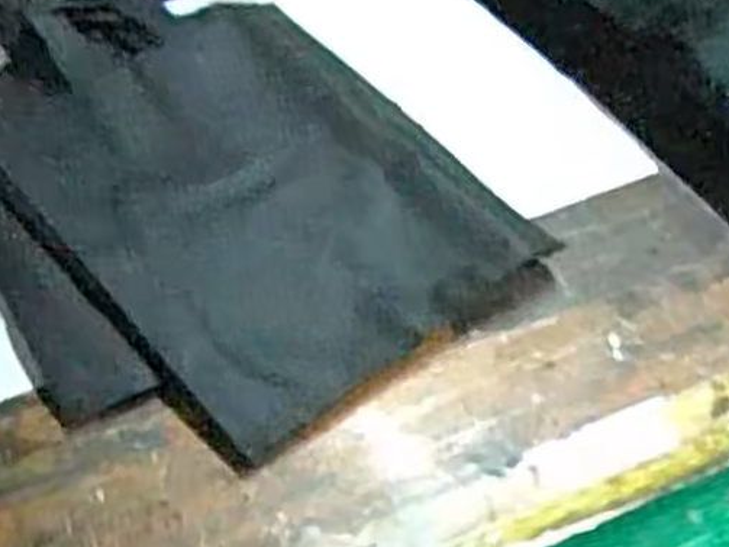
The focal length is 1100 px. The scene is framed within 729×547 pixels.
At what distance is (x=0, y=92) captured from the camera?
43.57 inches

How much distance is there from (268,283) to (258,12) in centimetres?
34.6

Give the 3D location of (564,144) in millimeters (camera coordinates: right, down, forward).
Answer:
(269, -174, 1474)

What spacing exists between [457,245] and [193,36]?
1.192 feet

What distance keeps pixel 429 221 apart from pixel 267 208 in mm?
154

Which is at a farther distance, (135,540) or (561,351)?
(561,351)

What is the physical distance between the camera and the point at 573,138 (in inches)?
57.92

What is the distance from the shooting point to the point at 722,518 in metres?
0.823

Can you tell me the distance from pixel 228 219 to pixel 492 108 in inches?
23.21

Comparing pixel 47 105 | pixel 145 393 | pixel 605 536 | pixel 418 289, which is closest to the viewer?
pixel 605 536

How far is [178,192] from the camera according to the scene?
102.1 cm

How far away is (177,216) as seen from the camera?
39.59 inches

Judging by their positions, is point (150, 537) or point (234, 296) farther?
point (234, 296)

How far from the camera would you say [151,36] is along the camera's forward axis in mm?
1142

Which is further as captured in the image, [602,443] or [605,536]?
[602,443]

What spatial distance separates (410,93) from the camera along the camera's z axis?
150.8 cm

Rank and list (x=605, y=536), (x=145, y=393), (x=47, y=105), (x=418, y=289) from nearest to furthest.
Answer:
(x=605, y=536) < (x=145, y=393) < (x=418, y=289) < (x=47, y=105)

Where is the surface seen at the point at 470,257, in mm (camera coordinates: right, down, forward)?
(98, -15, 1017)

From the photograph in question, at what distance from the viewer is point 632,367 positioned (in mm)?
963

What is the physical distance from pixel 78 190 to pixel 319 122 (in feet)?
0.796

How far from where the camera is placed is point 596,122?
4.761 feet

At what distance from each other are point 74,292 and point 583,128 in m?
0.779

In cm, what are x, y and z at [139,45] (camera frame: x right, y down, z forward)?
(-23.3, -23.6, 112.9)
